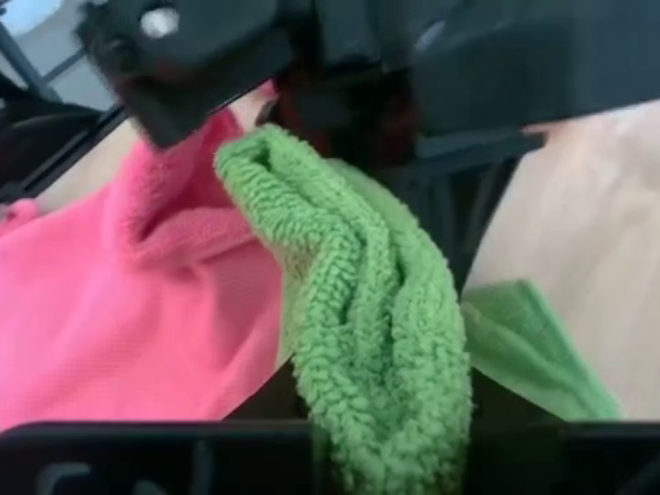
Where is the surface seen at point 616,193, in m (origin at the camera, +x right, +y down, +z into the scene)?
(0.125, -0.024, 0.196)

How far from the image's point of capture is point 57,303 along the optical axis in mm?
181

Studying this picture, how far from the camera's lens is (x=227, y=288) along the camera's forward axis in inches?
6.61

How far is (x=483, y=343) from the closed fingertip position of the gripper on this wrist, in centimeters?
7.0

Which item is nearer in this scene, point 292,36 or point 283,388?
point 283,388

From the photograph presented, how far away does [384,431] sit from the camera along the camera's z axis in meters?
0.066

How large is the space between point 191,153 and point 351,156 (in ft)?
0.263

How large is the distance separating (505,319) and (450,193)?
2.53 inches

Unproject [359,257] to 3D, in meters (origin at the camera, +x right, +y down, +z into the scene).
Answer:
(0.006, 0.002, 0.092)

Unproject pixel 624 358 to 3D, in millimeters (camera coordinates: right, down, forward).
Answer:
(104, 39, 157)

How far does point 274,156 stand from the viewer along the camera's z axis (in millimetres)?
109

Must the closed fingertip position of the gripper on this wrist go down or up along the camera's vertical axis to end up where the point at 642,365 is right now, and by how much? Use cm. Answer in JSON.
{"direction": "down", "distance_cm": 2.2}

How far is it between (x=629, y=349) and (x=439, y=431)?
0.436 ft

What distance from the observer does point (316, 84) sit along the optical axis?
0.106 meters

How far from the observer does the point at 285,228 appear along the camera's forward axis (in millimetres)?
95

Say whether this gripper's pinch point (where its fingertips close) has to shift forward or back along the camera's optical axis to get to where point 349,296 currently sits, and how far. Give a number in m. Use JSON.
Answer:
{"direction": "back", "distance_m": 0.022}

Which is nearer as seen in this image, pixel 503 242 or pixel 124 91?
pixel 124 91

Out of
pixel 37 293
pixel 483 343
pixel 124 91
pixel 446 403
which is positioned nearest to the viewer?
pixel 446 403

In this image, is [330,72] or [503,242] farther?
[503,242]

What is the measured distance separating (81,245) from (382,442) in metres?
0.176

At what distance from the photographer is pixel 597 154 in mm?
209

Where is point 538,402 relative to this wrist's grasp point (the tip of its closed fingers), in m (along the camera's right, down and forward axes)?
(0.059, 0.031, 0.036)

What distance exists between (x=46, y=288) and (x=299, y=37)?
15.4cm

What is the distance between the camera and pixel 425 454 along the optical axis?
0.062 metres

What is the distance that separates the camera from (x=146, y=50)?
0.281 ft

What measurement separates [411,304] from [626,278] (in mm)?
134

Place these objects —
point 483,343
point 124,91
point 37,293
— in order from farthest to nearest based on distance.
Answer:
point 37,293 → point 483,343 → point 124,91
